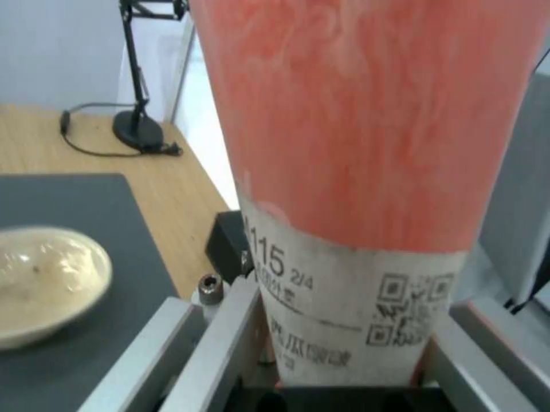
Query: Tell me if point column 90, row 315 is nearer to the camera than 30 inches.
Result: Yes
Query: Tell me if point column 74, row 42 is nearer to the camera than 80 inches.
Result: Yes
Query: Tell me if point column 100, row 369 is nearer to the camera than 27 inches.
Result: Yes
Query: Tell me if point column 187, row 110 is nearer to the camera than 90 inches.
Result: Yes
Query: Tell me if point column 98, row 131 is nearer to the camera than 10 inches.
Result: No
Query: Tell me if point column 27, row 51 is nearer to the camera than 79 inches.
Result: Yes
